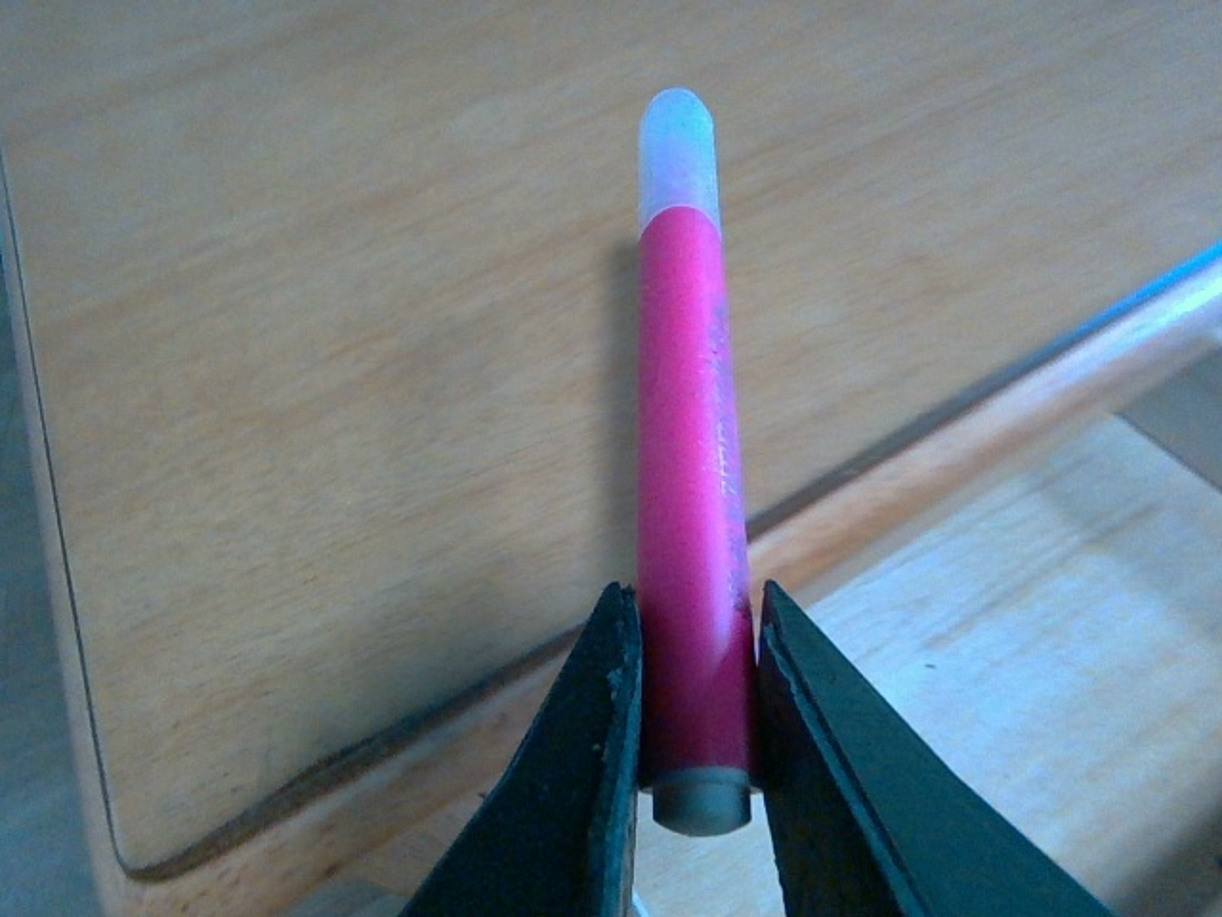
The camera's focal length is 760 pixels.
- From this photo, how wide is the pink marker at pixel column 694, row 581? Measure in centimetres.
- Maybe 1.5 centimetres.
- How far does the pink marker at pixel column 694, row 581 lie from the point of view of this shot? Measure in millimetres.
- Somewhere near 98 millimetres.
